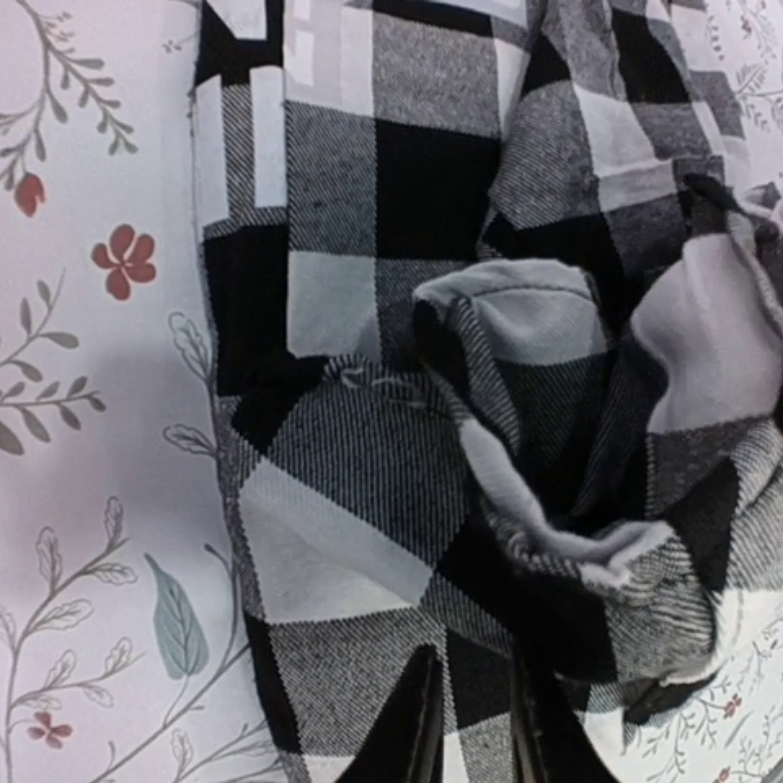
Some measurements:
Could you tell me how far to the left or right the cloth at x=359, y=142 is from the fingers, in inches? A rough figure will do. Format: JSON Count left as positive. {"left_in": 1}
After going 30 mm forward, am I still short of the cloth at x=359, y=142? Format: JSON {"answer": true}
